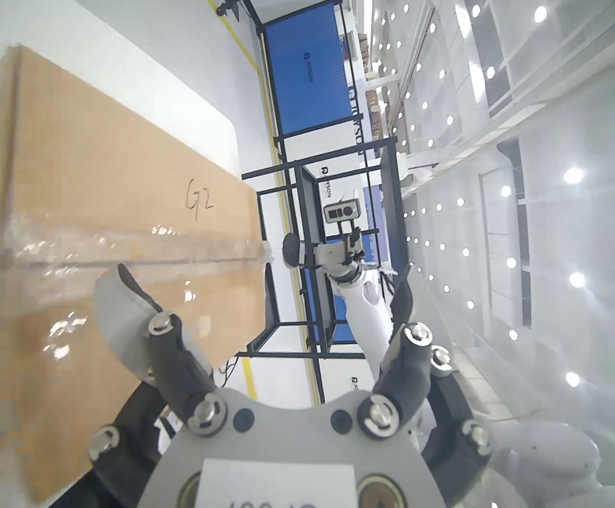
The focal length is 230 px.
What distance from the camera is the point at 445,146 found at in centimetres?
421.3

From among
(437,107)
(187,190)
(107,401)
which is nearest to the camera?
(107,401)

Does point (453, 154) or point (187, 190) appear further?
point (453, 154)

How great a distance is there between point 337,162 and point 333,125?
0.457m

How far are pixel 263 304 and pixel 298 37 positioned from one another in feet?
12.476

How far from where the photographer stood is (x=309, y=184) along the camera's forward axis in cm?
100.1

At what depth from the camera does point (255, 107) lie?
2602mm

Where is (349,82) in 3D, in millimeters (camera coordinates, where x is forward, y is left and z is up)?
(2750, -683, 2169)

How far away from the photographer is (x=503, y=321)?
3972mm

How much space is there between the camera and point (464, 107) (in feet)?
12.112

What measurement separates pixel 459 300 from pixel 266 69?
552.7 cm

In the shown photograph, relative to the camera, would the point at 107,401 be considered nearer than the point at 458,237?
Yes

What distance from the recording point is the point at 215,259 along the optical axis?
26.3 centimetres

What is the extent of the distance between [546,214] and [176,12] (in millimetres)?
5221

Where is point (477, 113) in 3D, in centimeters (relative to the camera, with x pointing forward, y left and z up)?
(360.4, -306.8, 241.2)

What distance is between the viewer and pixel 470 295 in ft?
14.857

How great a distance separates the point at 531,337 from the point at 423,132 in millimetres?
4292

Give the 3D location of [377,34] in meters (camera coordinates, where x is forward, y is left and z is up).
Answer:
(4.162, -1.627, 4.317)

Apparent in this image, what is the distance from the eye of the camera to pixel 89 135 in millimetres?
137

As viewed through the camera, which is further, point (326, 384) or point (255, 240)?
point (326, 384)

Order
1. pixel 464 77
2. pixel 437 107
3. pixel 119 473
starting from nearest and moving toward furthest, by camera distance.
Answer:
pixel 119 473 → pixel 464 77 → pixel 437 107

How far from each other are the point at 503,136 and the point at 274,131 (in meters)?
3.924

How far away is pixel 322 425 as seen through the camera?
2.23 inches
